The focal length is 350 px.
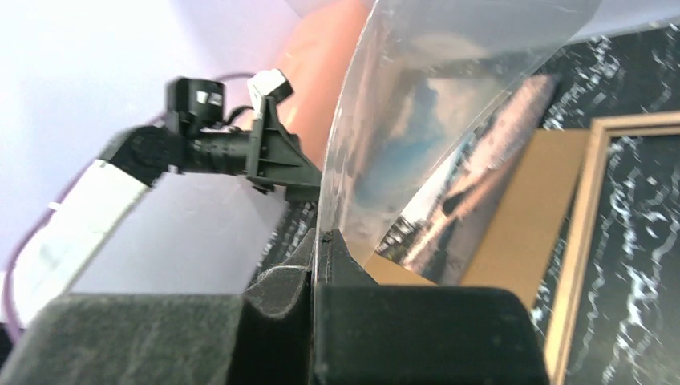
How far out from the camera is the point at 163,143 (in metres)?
0.41

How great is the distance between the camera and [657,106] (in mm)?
457

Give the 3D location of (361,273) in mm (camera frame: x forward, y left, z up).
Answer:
(94, -6, -21)

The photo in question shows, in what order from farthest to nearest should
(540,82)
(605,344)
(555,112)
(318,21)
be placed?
(318,21)
(540,82)
(555,112)
(605,344)

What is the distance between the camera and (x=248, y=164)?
15.23 inches

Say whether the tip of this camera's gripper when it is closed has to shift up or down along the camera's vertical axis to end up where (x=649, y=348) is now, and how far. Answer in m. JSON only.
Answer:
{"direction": "down", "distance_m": 0.140}

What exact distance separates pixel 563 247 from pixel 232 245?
2.183 ft

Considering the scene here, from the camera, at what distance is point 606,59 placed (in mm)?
532

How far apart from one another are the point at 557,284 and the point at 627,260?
79mm

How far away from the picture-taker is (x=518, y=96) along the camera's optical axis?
59.8cm

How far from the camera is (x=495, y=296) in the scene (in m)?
0.03

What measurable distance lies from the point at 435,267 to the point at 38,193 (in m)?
0.67

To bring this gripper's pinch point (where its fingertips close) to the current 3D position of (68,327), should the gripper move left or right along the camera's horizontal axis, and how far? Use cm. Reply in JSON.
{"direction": "left", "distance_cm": 1.7}

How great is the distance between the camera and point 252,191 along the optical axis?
2.767 ft

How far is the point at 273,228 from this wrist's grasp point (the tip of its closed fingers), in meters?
0.76

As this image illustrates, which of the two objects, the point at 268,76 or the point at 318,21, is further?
the point at 318,21

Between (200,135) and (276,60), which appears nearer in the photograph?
(200,135)

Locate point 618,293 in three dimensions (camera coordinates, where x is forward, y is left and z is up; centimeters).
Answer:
(39.2, -31.7, -11.1)

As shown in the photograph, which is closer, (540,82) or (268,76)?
(268,76)

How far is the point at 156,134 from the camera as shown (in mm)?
406

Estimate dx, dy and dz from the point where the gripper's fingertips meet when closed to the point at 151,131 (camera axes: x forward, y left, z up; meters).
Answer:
(0.252, 0.212, 0.093)

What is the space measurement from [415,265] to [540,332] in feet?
0.66

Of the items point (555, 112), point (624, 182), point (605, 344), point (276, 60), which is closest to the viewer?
point (605, 344)

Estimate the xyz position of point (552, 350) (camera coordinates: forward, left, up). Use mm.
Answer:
(393, -242, -177)

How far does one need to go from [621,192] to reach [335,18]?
1.969 feet

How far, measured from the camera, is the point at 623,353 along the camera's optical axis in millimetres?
366

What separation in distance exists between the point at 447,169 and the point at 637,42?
0.33m
